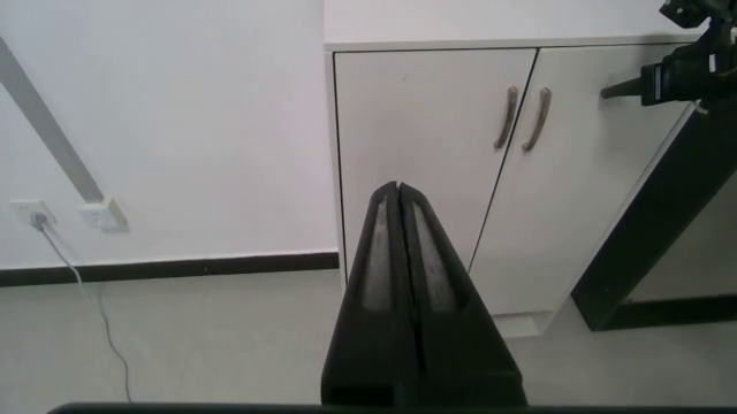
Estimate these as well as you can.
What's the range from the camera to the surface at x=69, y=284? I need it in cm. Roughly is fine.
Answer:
116 centimetres.
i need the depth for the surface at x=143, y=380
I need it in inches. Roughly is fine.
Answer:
39 inches.
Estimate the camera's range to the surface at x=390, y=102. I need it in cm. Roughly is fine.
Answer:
51 centimetres.
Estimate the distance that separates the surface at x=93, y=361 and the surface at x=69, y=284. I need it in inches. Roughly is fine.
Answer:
12 inches.
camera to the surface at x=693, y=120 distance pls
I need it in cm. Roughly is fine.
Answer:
73 centimetres.
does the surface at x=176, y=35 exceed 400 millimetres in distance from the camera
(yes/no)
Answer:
Yes.
